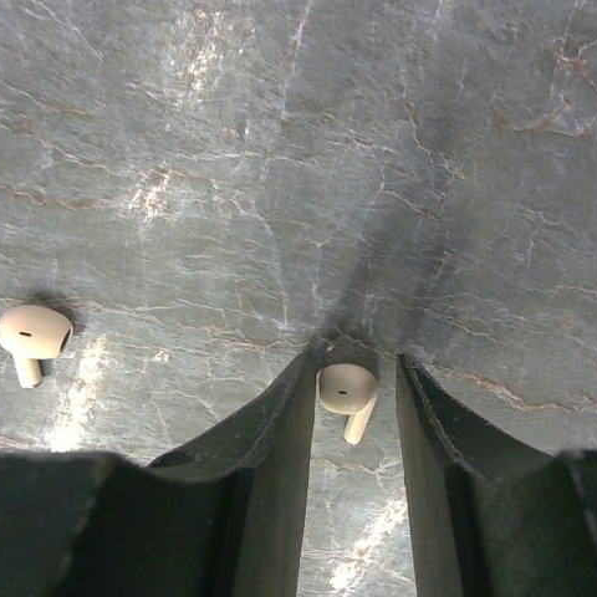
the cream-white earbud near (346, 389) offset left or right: 0.3 centimeters to the left
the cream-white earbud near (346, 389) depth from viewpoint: 14.7 centimeters
